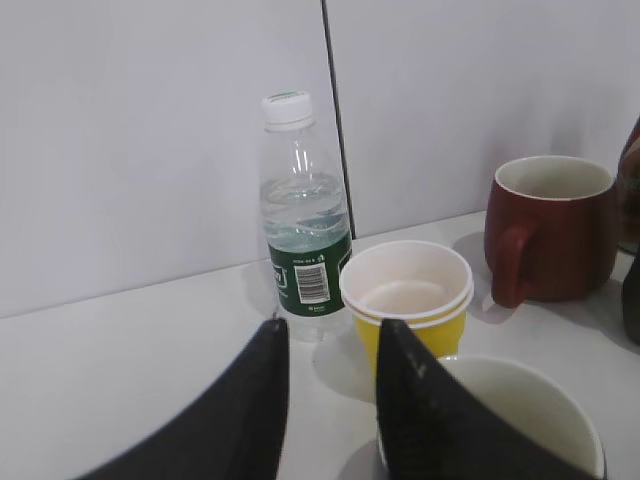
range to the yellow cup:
295 mm
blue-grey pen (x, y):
no blue-grey pen in view
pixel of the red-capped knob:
not in frame
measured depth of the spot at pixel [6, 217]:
401 mm
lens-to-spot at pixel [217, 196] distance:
432 mm
